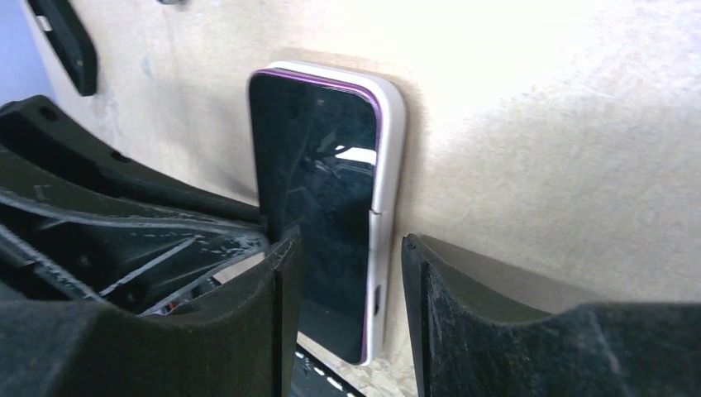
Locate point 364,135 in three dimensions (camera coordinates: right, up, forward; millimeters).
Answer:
(3, 25, 128)

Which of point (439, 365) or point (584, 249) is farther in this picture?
point (584, 249)

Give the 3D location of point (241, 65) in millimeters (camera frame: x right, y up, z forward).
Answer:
(-61, 73, 188)

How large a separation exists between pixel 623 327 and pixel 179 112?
0.915ft

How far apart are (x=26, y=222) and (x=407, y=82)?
0.156 m

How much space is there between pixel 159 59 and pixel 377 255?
0.701 feet

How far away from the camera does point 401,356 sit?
0.186m

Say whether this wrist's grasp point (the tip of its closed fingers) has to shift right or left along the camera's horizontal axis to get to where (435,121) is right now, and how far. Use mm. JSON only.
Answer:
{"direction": "right", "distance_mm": 29}

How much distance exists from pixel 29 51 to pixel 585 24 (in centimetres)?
64.6

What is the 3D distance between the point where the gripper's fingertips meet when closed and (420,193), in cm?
3.4

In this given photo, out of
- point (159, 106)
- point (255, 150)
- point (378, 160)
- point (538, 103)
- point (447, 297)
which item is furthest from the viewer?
point (159, 106)

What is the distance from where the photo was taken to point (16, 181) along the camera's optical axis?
0.131 metres

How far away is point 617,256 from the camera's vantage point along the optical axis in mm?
103

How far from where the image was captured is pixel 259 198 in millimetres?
183

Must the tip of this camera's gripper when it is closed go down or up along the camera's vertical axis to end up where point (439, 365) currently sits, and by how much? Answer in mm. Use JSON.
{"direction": "down", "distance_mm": 22}

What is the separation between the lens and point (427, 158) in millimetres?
133

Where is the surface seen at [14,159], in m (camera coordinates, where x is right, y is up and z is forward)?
(-0.131, 0.017, 0.136)

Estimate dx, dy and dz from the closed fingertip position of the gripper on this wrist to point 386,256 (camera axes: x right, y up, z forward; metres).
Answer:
(0.014, -0.007, 0.006)

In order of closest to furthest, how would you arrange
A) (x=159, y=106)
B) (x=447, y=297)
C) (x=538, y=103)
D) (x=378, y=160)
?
1. (x=447, y=297)
2. (x=538, y=103)
3. (x=378, y=160)
4. (x=159, y=106)

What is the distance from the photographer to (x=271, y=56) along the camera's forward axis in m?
0.170

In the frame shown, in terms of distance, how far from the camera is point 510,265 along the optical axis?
4.97 inches

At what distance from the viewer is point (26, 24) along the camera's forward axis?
0.462 meters

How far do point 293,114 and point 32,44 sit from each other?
552 mm

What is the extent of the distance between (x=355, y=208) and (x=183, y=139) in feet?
0.604

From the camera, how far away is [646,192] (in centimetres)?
9.3

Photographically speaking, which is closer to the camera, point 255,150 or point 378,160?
point 378,160
